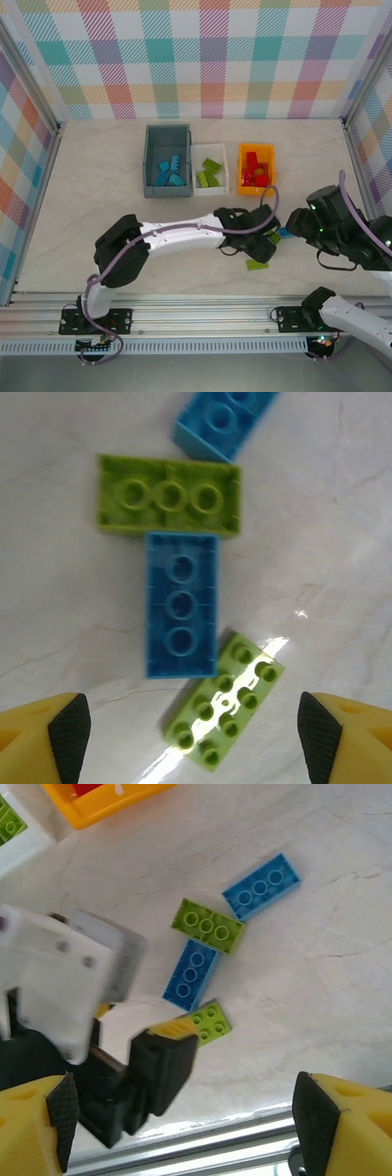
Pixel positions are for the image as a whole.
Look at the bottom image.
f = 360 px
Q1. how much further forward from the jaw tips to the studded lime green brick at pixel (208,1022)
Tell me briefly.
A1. Approx. 213 mm.

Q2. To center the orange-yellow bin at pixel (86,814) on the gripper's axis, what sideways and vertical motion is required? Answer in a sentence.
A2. I'd say 97 mm left and 42 mm up.

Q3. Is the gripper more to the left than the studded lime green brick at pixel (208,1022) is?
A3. yes

